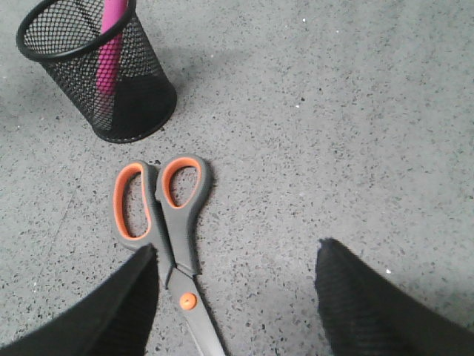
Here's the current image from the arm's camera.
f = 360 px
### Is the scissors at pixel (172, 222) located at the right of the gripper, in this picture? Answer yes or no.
no

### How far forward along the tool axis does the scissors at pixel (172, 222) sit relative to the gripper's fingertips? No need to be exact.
125 millimeters

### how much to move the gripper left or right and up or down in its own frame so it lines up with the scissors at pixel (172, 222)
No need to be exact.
left by 46 millimeters, then down by 51 millimeters

